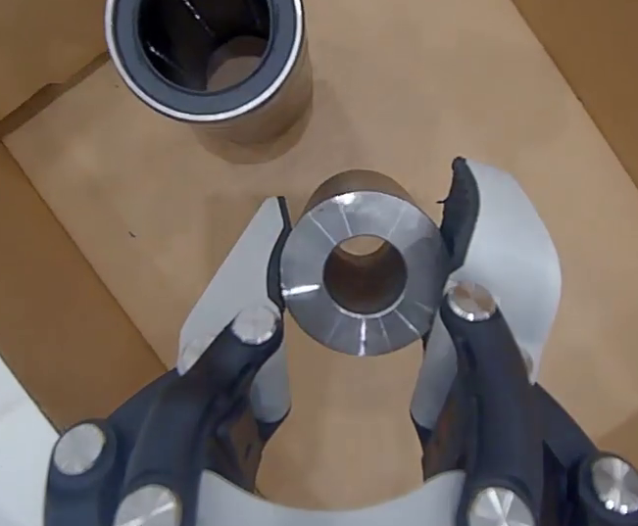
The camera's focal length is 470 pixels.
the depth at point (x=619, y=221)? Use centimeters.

17.6 cm.

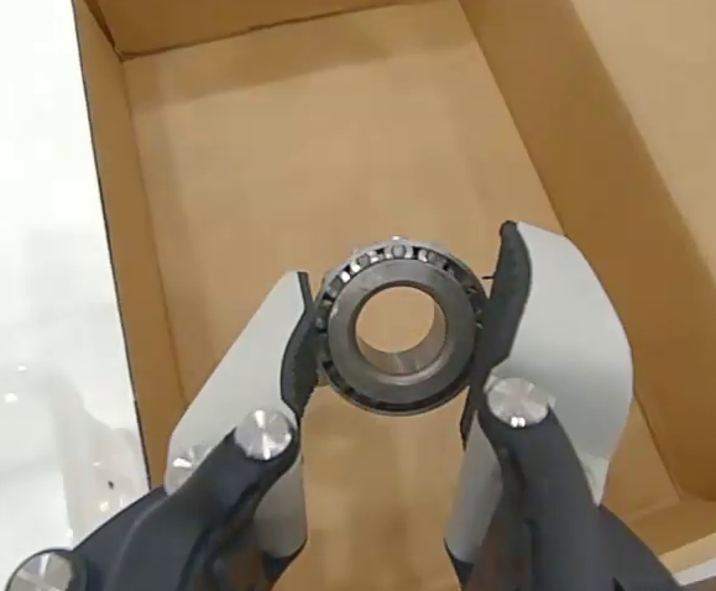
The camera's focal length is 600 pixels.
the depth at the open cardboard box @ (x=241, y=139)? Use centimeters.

30.5 cm.

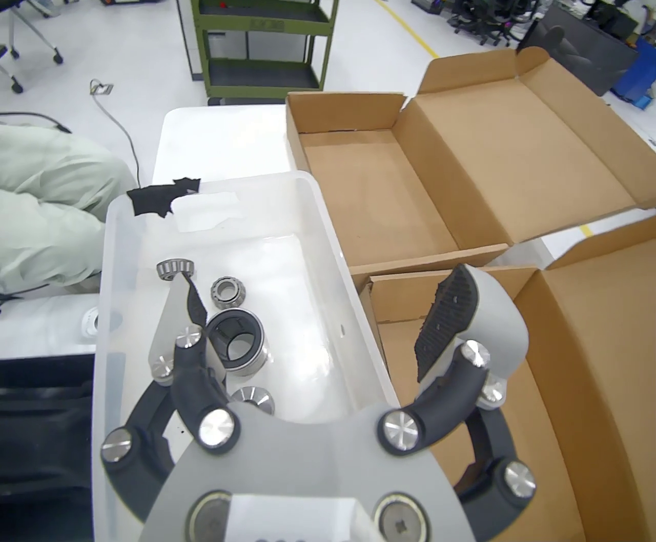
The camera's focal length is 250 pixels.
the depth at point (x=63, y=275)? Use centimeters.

47.0 cm.

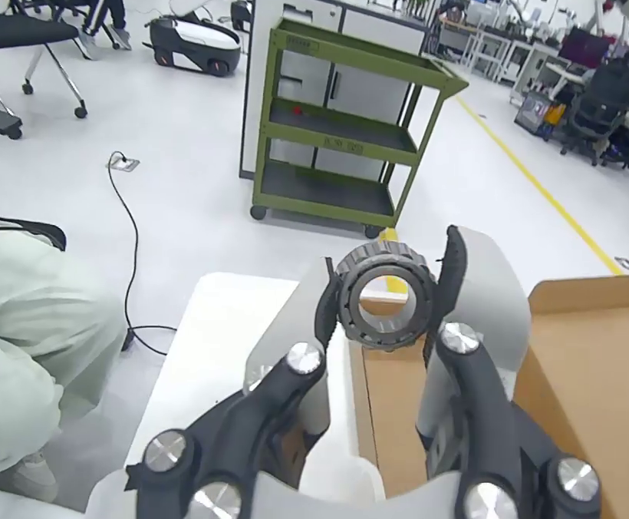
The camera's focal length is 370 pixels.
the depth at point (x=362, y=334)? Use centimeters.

12.0 cm.

